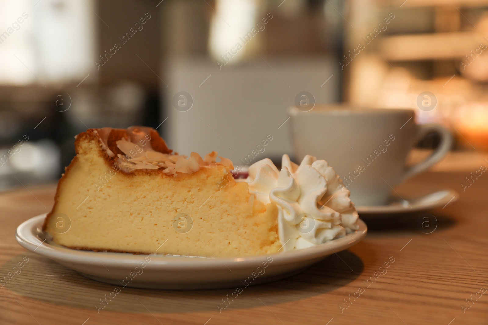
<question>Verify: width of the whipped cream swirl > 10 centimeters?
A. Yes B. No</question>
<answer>B.</answer>
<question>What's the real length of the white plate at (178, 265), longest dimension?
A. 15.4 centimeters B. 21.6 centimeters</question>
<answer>A.</answer>
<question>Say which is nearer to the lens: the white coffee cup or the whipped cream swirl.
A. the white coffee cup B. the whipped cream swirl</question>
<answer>B.</answer>
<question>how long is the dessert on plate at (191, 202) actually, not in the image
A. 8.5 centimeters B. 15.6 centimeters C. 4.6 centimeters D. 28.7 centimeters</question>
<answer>B.</answer>
